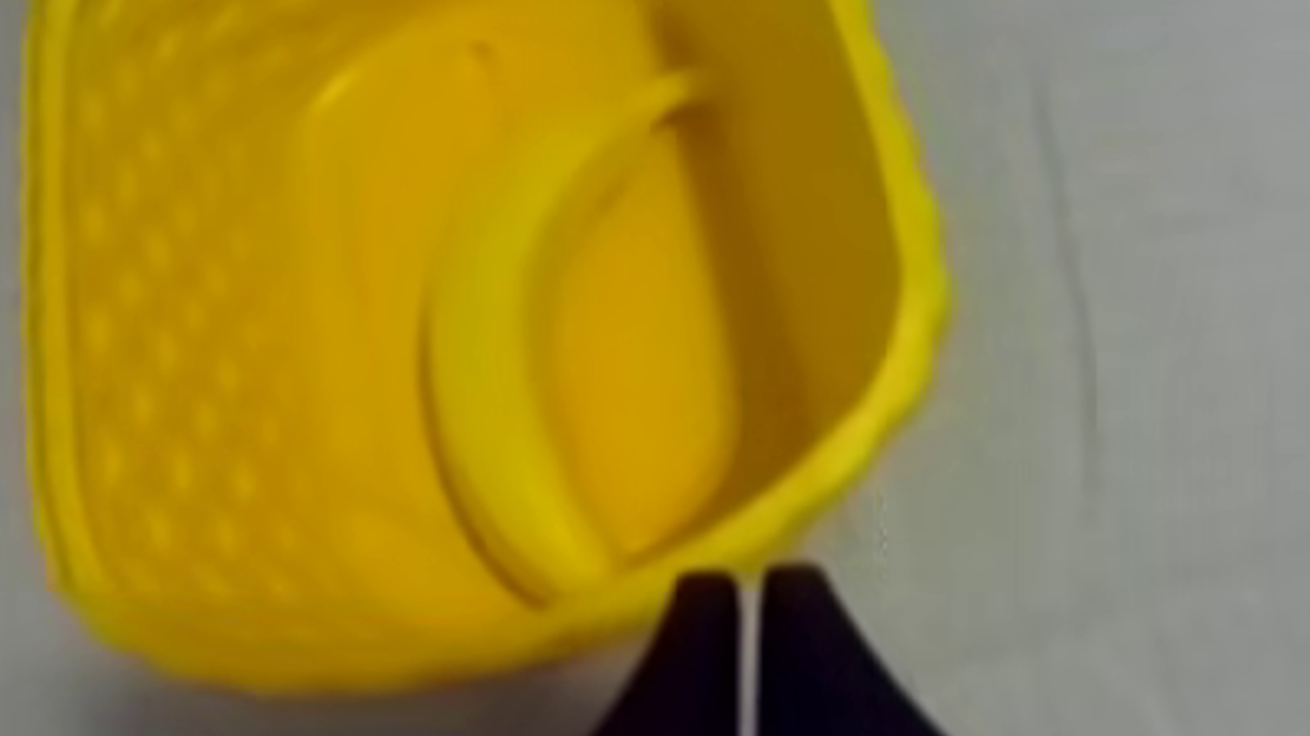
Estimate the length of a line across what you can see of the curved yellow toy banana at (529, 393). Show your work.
True size ≈ 12.8 cm
Endpoints: (501, 566), (574, 119)
Size in pixels = √((574 − 501)² + (566 − 119)²) = 453 px
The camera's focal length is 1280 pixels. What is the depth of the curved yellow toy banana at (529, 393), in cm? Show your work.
Depth = focal length × true size / size in pixels = 1280 × 12.8 / 453 = 36.2 cm
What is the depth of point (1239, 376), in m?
0.332
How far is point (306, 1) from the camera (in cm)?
33.8
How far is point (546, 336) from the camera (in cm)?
35.0
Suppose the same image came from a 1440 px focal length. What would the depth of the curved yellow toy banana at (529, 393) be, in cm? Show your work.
Depth = focal length × true size / size in pixels = 1440 × 12.8 / 453 = 40.7 cm
